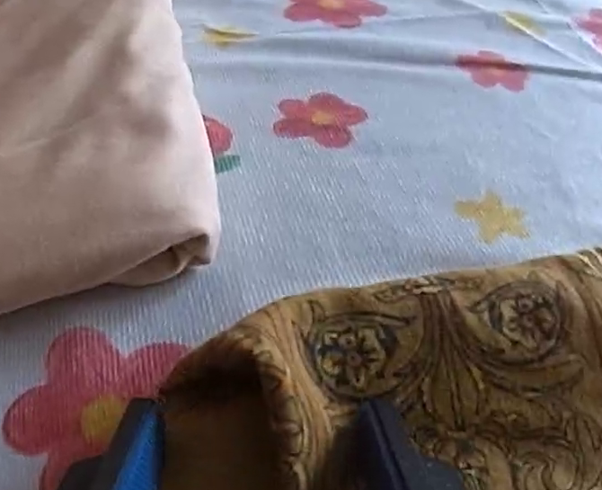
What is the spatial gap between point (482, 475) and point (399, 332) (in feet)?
0.130

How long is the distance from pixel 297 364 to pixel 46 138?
0.359 feet

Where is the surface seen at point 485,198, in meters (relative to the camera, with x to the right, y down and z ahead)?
(0.062, -0.016, 0.179)

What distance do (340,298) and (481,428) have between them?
0.047 m

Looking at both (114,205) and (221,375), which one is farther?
(114,205)

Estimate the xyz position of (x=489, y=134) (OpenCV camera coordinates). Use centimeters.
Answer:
(7.3, -4.3, 20.3)

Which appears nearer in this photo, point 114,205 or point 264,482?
point 264,482

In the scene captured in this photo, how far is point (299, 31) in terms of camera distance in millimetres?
258

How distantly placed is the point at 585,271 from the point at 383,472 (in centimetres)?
9.1

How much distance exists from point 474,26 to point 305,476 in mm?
247

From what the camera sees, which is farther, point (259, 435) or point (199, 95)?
point (199, 95)

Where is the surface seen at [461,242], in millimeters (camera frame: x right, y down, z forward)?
(49, -1, 166)

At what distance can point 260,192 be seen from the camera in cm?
18.0

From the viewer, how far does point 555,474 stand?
0.114 metres

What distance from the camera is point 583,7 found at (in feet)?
0.978

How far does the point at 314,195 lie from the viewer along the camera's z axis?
0.179m

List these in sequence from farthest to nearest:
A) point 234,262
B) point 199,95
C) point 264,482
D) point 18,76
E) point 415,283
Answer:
point 199,95 > point 18,76 > point 234,262 > point 415,283 > point 264,482

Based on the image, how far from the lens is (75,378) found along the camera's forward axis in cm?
13.5

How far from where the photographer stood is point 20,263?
13.6cm

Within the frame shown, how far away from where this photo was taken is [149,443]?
9.9cm

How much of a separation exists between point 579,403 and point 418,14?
219 mm

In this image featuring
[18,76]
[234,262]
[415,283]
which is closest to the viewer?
[415,283]

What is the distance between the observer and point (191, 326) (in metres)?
0.145
